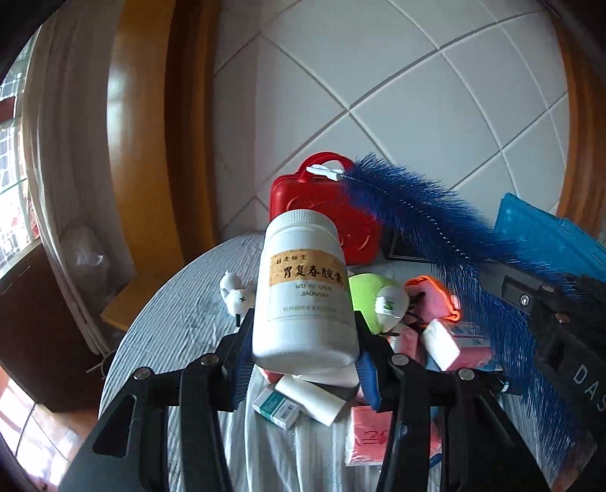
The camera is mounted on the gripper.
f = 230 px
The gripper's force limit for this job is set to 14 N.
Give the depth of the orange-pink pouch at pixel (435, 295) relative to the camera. 344 mm
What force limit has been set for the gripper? The gripper's force limit is set to 14 N.
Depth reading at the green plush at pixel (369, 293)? 322 mm
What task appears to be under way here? Picking up a white bottle
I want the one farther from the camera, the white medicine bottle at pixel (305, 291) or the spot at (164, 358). the spot at (164, 358)
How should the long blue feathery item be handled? Hold it gently by its white end so the blue fluff isn't crushed.
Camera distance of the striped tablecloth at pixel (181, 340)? 396 mm
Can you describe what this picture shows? A black gripper holds a white bottle with a tan label above a table cluttered with small boxes, a red case and a blue feathery item, in front of a pale tiled wall.
